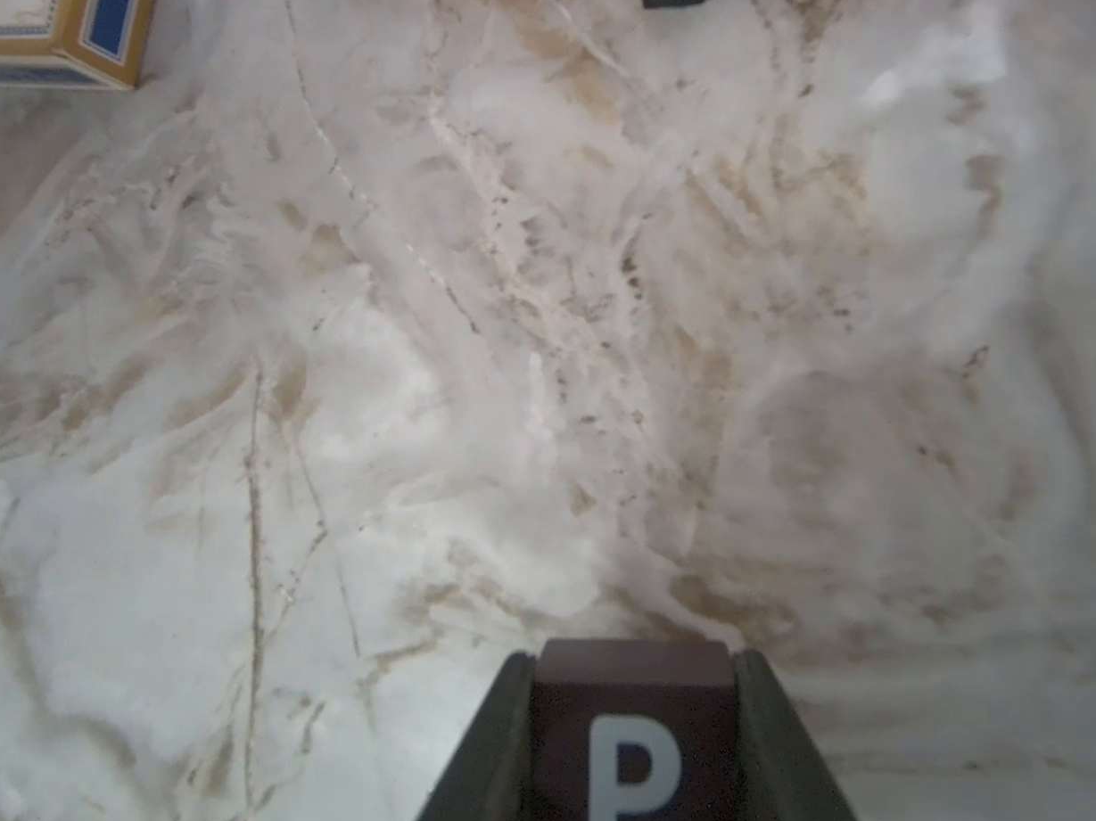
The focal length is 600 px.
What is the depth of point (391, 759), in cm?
12.7
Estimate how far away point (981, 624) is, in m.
0.102
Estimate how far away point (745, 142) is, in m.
0.122
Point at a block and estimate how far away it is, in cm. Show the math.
Pixel: (633, 705)
Opposite edges: (532, 760), (737, 760)
Span in the image = 737 - 532 = 205 px
True span ≈ 2.7 cm
Depth = focal length * true span / span in the image = 600 * 2.7 / 205 = 7.9 cm
